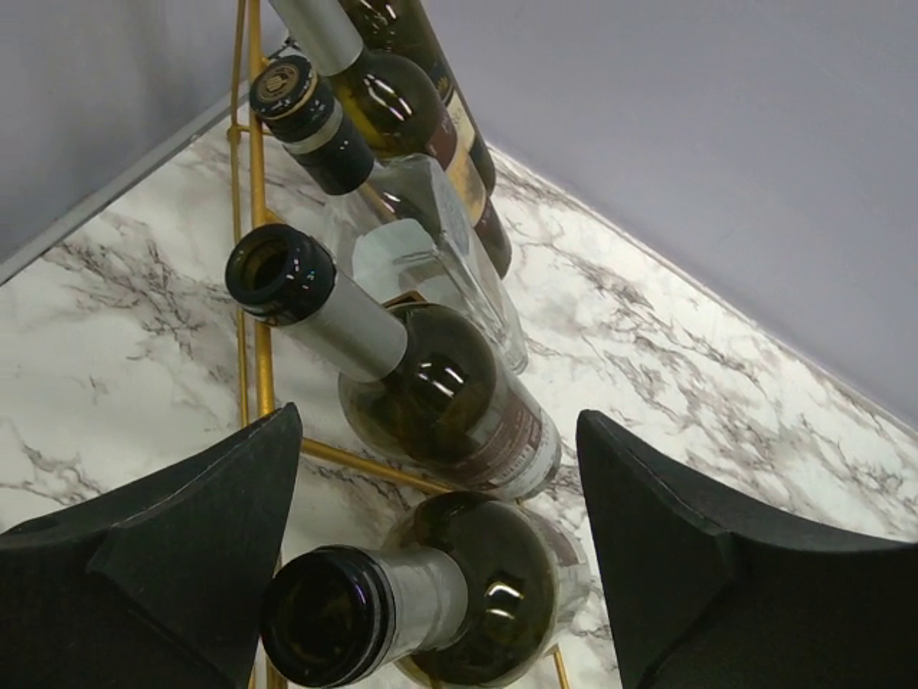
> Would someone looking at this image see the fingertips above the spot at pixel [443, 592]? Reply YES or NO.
YES.
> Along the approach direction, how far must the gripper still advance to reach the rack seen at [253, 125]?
Around 12 centimetres forward.
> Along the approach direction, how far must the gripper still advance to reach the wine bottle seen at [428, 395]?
Around 5 centimetres forward.
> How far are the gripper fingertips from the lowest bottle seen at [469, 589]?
Looks like 7 centimetres.
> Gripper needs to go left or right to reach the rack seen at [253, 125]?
It's left for the rack seen at [253, 125].
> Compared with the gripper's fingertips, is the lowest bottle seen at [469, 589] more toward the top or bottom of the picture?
The lowest bottle seen at [469, 589] is closer to the bottom edge than the gripper's fingertips.
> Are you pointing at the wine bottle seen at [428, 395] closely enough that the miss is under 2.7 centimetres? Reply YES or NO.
NO.
